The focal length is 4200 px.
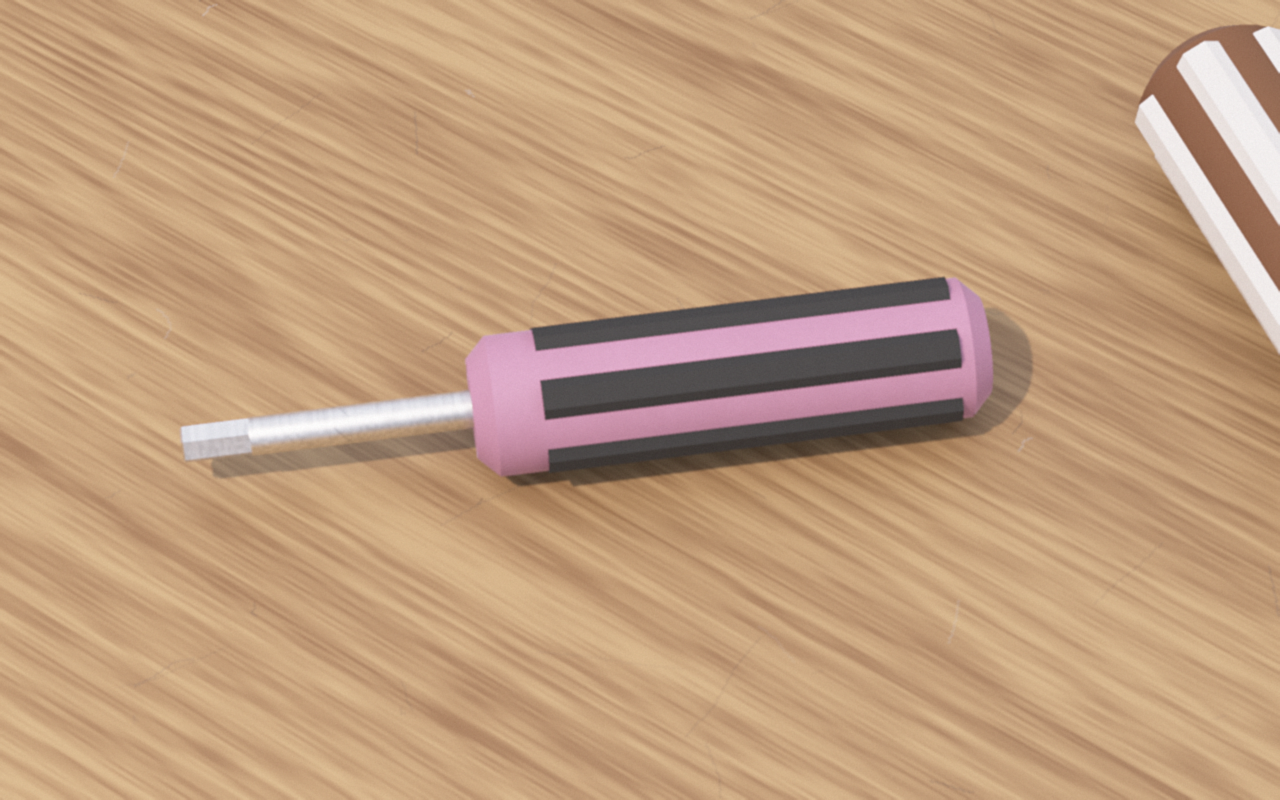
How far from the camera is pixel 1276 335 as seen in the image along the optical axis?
24.17 inches

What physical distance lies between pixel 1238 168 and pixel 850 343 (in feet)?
0.215

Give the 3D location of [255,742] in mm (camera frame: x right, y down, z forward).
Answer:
(-54, 48, 594)

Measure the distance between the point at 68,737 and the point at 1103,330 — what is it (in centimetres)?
16.7

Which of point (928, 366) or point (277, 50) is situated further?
point (277, 50)

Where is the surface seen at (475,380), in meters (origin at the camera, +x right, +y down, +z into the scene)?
(-0.024, -0.003, 0.608)

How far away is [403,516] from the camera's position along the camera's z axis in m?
0.617

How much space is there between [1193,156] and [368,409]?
5.10 inches

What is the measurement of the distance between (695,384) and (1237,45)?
10.1 cm

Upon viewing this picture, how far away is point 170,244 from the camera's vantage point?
0.650 m

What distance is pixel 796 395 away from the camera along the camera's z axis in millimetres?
608

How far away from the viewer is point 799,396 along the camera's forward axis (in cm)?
60.8

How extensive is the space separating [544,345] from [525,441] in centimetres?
1.4

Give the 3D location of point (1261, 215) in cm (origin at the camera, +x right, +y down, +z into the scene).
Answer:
(9.1, -2.7, 61.8)

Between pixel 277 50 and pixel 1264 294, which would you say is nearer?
pixel 1264 294

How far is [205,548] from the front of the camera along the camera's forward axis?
0.615 metres

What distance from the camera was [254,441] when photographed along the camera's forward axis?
24.02 inches

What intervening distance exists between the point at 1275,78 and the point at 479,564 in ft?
0.459

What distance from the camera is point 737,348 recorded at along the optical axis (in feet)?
1.994

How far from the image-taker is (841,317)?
610 millimetres
